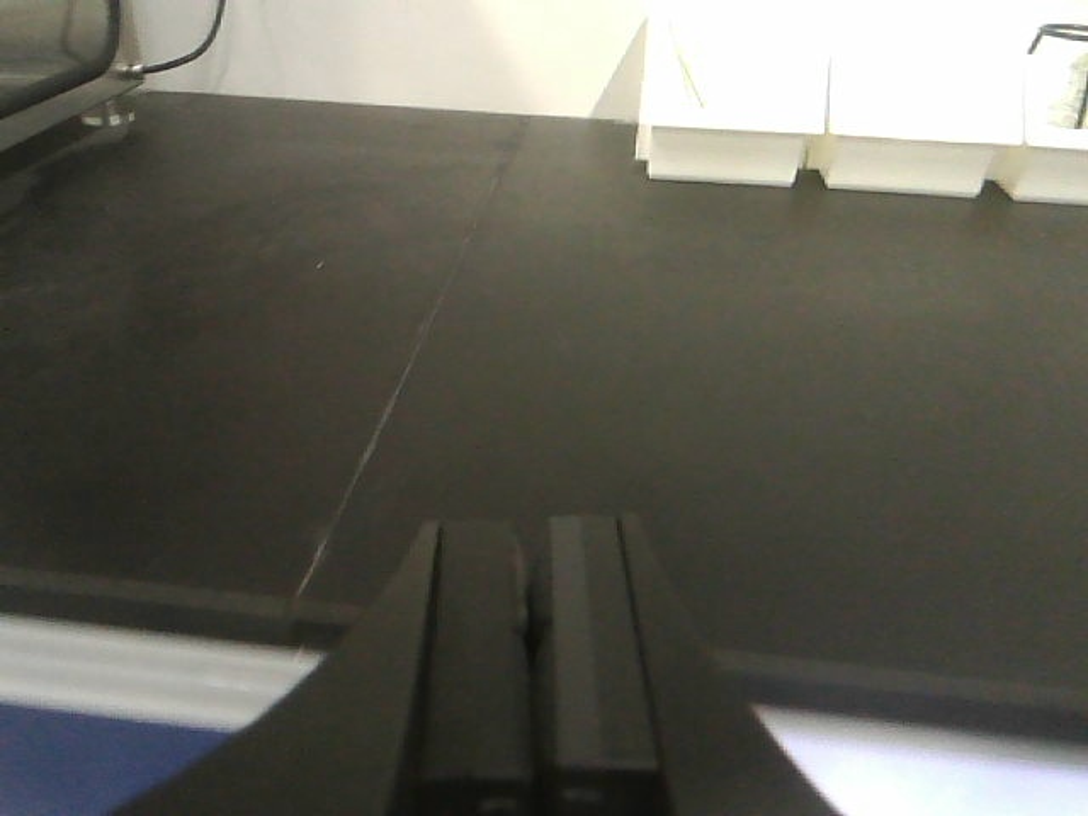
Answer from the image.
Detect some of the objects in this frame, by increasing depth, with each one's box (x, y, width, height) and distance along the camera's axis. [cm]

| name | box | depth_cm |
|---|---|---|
| white plastic bin | [993, 42, 95, 164] | 71.5 |
| white plastic bin | [636, 15, 192, 170] | 75.1 |

